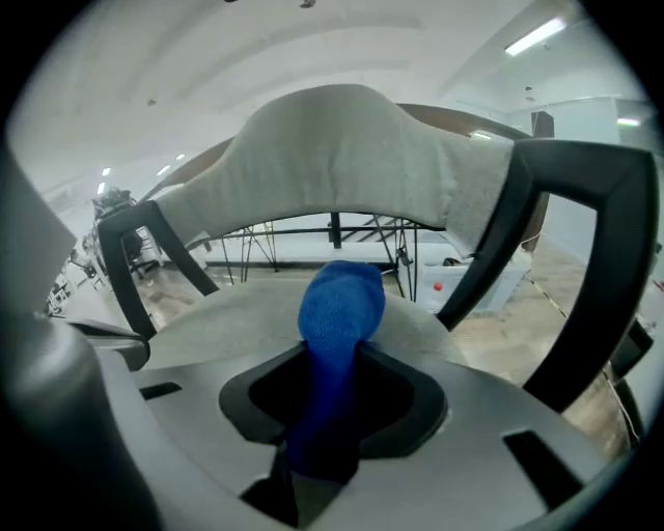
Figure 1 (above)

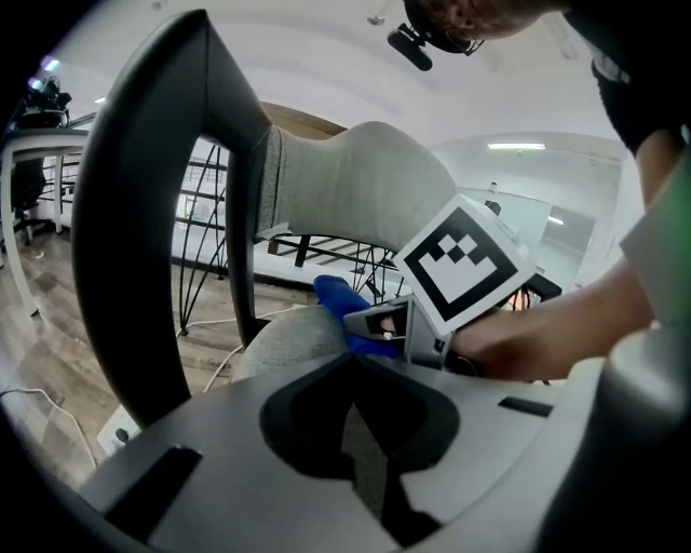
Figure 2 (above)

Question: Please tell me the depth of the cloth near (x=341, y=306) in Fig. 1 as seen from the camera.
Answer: 11.0 centimetres

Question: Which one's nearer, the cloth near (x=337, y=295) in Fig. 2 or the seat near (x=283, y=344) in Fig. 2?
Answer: the seat

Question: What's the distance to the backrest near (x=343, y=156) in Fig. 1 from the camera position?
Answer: 24.1 centimetres

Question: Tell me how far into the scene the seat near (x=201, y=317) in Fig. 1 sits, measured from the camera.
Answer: 18.9 centimetres

